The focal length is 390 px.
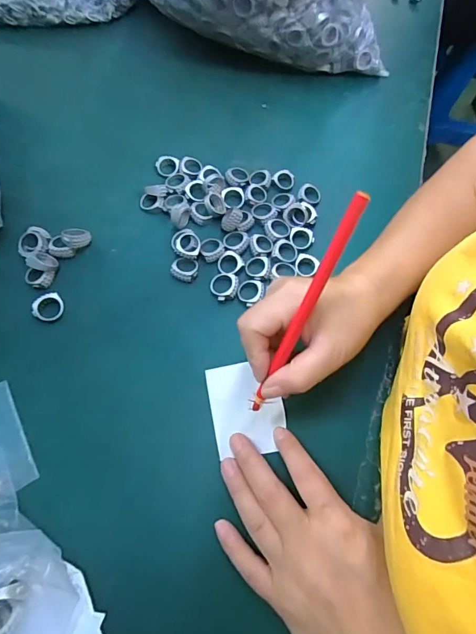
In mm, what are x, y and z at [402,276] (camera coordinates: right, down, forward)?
(122, -31, 281)

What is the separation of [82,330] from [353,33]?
43.8 centimetres

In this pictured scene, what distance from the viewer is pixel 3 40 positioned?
486 millimetres

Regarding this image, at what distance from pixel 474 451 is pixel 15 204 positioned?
1.398 feet

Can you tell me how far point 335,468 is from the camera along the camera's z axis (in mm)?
309

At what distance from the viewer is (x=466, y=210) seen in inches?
11.17

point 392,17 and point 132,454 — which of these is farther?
point 392,17

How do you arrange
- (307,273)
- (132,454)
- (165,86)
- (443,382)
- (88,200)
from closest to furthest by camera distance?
1. (443,382)
2. (132,454)
3. (307,273)
4. (88,200)
5. (165,86)

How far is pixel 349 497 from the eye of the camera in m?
0.30

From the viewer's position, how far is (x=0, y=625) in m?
0.26

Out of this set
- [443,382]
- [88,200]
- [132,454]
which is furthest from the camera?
[88,200]

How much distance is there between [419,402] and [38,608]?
10.24 inches

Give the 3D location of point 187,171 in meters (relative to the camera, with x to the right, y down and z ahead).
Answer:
(-0.053, -0.154, 0.402)

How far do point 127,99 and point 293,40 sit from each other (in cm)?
21.2

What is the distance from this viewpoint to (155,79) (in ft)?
1.58

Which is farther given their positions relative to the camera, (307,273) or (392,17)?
(392,17)

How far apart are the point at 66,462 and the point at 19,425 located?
45 mm

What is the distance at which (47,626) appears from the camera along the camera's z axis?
0.26 m

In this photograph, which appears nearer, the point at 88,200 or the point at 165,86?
the point at 88,200

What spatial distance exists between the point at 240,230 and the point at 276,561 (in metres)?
0.27

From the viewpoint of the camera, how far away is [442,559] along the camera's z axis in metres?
0.18

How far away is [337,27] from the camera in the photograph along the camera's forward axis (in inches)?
15.94

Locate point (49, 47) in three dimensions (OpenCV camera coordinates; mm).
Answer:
(-242, -348, 487)
